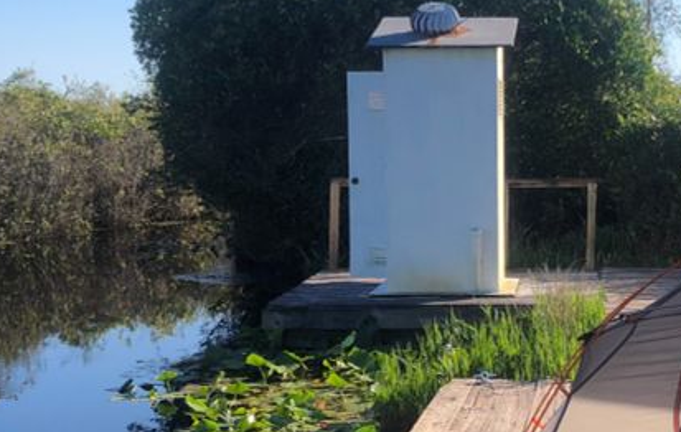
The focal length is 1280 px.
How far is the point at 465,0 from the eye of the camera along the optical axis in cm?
1368

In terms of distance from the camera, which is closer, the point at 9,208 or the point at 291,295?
the point at 291,295

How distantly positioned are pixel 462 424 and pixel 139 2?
1039cm

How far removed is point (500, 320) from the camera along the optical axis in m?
7.98

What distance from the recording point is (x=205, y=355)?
963cm

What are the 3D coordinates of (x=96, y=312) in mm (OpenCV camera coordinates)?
(-2354, 956, 12960)

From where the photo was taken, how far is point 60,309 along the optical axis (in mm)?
13281

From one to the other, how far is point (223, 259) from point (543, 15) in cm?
613

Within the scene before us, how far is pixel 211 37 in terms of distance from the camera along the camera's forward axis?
14.4 m

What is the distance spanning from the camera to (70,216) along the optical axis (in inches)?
786

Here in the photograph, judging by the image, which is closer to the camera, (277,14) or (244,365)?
(244,365)

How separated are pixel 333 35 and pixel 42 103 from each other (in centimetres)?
1074

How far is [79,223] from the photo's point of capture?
20.2 metres

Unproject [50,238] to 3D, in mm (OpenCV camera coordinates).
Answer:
(-4223, 358, 19770)

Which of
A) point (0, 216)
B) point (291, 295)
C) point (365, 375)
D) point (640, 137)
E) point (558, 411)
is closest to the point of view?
point (558, 411)

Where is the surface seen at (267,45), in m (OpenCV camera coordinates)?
(-0.76, -1.83, 14.37)

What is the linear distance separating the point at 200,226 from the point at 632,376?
18802 mm

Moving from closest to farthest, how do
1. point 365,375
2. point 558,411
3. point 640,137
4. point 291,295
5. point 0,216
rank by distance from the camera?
point 558,411 < point 365,375 < point 291,295 < point 640,137 < point 0,216

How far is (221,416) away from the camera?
7.20 meters

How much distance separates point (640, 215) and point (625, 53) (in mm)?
1931

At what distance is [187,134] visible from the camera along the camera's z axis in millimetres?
14856

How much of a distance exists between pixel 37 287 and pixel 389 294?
698cm
